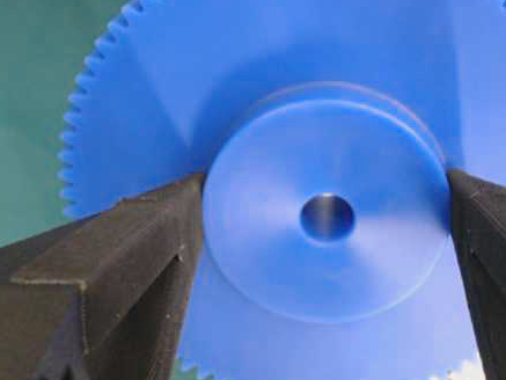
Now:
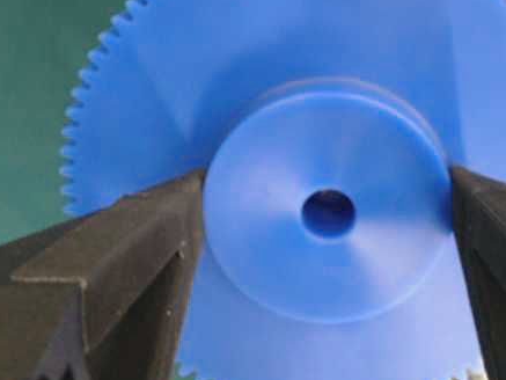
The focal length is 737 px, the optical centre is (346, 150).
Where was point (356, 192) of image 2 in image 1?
moved
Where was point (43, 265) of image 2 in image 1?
on the gripper
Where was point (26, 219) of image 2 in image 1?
[52, 176]
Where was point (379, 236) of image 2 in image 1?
moved
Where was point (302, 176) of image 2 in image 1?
moved
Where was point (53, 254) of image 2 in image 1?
on the gripper
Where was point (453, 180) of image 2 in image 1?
moved
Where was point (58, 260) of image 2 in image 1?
on the gripper
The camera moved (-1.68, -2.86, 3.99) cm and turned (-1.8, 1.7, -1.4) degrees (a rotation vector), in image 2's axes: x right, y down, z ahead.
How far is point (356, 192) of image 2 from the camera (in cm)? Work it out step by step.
Same point in image 1: it moved, so can't triangulate
Depth by eye ≈ 15.8 cm
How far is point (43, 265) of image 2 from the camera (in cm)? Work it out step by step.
Same point in image 1: it moves with the camera, so can't triangulate
Depth by eye ≈ 10.2 cm
